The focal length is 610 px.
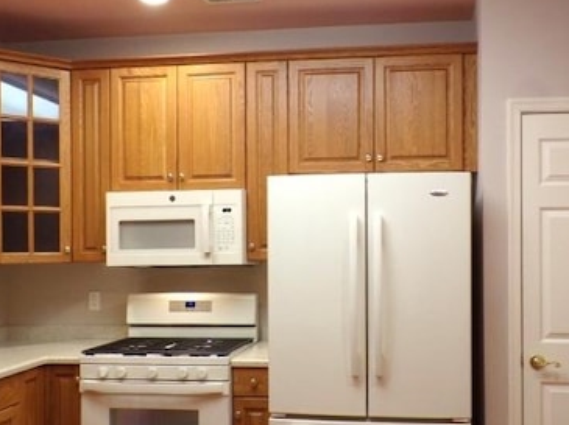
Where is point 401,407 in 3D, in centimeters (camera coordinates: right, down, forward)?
(51, 86, 262)

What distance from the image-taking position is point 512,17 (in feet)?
8.96

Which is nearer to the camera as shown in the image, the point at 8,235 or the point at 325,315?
the point at 325,315

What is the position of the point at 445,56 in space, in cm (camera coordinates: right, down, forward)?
(81, -79, 307)

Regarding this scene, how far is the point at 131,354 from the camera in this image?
3097 mm

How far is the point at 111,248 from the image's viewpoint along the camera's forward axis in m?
3.35

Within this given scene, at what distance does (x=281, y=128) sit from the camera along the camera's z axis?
326 centimetres

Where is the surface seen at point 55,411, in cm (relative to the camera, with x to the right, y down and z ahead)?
(-115, 101, 316)

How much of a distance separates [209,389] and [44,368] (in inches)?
34.8

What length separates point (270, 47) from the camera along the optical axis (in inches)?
140

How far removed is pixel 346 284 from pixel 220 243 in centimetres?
84

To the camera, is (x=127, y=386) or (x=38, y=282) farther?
(x=38, y=282)

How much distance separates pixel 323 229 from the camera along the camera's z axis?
2726 millimetres

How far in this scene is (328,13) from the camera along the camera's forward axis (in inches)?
129

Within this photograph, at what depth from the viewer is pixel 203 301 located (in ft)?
11.7

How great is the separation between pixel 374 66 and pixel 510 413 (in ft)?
5.96

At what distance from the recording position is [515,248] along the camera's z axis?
268cm

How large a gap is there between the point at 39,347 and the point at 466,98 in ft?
8.83

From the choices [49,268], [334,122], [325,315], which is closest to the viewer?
[325,315]

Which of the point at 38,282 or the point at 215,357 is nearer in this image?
the point at 215,357

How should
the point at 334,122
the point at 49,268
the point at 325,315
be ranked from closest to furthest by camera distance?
the point at 325,315 → the point at 334,122 → the point at 49,268

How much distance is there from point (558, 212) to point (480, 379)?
0.84m

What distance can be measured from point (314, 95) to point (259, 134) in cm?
35
